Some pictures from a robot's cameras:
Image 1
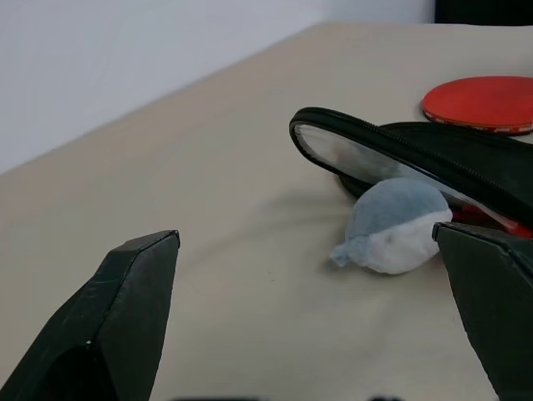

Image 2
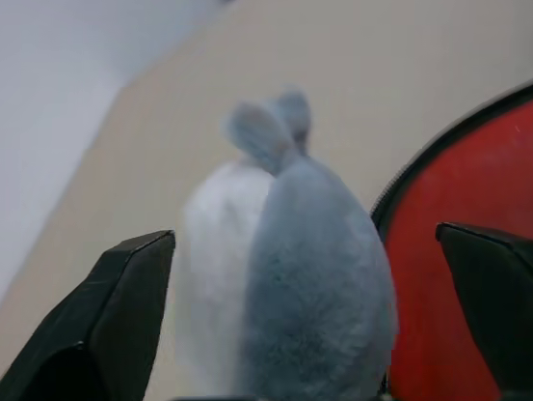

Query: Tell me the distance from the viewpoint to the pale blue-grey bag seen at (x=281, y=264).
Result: ~3.5 inches.
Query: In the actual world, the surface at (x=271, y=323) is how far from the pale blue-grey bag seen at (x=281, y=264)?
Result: ~0.5 inches.
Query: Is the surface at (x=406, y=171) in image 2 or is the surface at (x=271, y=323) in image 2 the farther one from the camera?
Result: The surface at (x=406, y=171) in image 2.
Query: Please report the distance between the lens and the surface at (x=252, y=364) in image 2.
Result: ~3.5 inches.
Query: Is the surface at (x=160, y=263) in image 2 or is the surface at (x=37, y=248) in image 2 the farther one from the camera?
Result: The surface at (x=37, y=248) in image 2.
